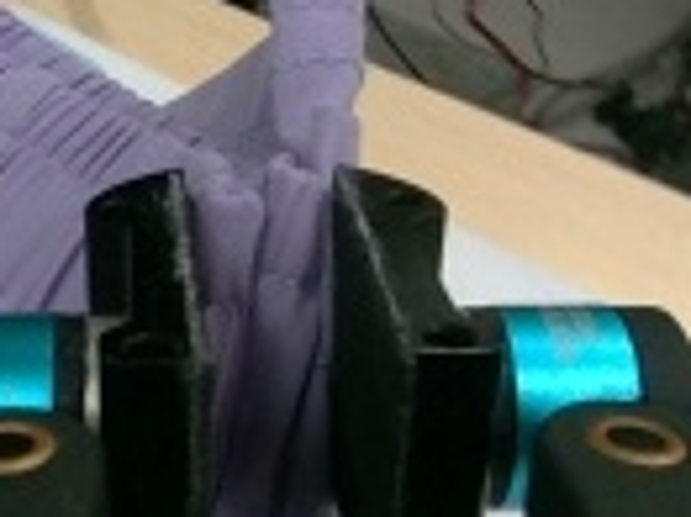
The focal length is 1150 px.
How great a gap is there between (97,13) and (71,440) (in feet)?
1.681

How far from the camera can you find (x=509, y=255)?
1.319 feet

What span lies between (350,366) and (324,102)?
43 millimetres

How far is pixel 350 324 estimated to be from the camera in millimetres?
103

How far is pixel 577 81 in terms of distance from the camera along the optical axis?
1629mm

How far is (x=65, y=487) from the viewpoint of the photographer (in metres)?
0.067

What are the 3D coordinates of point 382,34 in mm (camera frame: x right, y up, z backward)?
(45, 323, -1719)

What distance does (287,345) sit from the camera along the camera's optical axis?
0.114 m

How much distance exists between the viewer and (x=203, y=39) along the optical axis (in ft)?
1.736

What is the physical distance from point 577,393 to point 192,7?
490 millimetres

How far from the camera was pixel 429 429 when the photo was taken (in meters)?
0.084

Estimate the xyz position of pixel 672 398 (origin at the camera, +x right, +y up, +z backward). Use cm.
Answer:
(2.4, -1.0, -8.9)

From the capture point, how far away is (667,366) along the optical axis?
0.298ft

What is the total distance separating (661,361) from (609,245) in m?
0.330

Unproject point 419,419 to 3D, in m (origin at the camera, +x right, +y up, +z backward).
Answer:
(0.005, -0.012, -0.084)

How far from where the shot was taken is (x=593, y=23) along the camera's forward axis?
1.720 meters
